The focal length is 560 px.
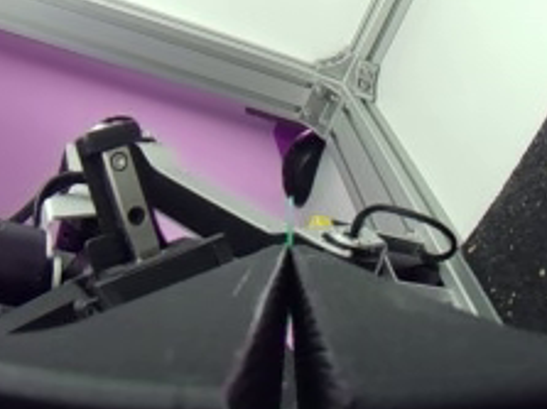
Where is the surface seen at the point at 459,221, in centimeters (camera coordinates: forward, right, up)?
(52.1, 17.9, -2.0)

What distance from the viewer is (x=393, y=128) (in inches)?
26.64

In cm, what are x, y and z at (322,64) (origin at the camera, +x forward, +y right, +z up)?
(75.8, 6.8, 19.4)

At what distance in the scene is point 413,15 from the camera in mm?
686

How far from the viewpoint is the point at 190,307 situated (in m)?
0.07

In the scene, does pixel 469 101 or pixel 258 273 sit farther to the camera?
pixel 469 101

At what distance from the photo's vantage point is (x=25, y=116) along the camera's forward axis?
7.356ft

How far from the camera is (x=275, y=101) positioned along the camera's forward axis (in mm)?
759

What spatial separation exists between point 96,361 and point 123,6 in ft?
2.30

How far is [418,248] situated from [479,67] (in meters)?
0.20

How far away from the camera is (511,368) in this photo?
0.04m

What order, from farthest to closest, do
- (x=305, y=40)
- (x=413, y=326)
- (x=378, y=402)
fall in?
(x=305, y=40), (x=413, y=326), (x=378, y=402)

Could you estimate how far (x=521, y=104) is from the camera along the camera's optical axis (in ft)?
1.52

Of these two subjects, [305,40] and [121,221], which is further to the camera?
[305,40]

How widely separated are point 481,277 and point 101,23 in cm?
53.8

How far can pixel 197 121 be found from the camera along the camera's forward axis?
9.130 ft

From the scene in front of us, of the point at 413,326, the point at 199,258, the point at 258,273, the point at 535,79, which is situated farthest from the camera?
the point at 535,79

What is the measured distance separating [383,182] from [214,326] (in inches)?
21.81

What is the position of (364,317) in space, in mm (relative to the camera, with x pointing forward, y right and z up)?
(67, 11, -14)

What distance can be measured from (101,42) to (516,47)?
1.642 ft

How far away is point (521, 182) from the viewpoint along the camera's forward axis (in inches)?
17.08

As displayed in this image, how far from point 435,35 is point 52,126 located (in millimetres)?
2024
